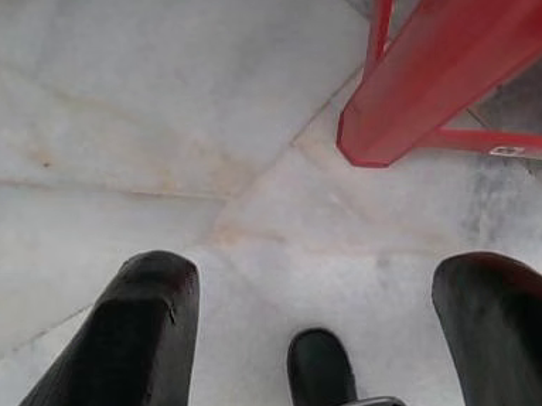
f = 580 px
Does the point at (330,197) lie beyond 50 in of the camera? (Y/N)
N
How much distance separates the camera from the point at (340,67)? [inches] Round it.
26 in
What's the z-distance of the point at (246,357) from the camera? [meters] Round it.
0.64 m
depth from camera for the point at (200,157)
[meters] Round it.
0.66 m
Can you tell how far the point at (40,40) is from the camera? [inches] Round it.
27 in
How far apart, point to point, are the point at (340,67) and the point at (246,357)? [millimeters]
347 mm
